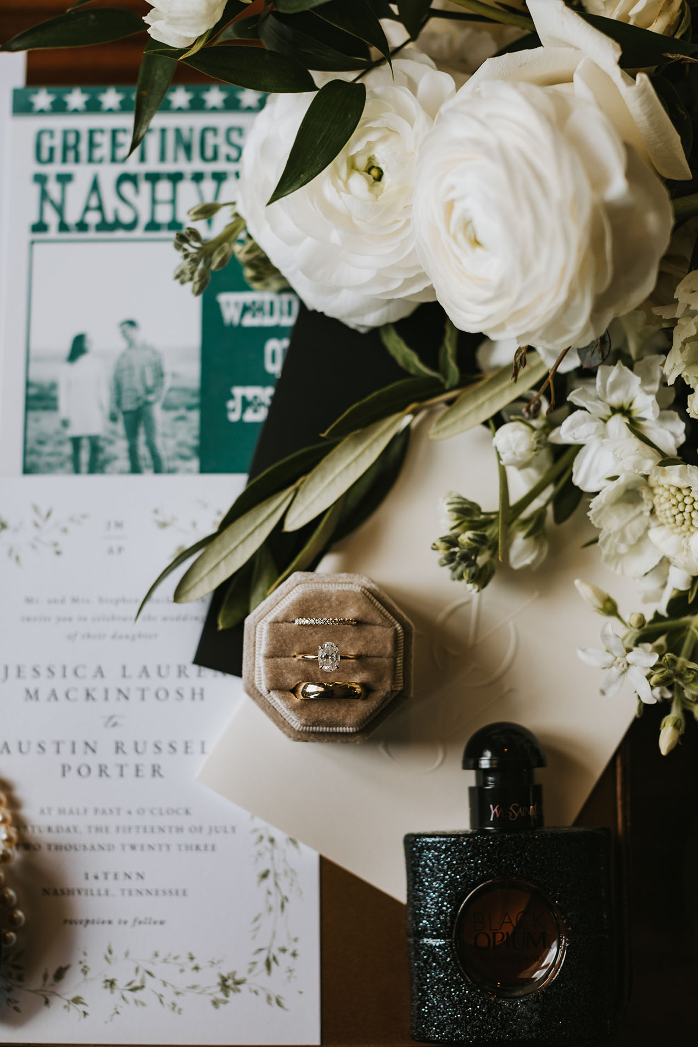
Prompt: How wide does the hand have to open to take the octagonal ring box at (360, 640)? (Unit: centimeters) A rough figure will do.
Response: 5

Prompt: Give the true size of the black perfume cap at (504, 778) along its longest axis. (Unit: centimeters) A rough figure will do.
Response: 3

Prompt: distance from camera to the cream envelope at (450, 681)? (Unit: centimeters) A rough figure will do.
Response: 34

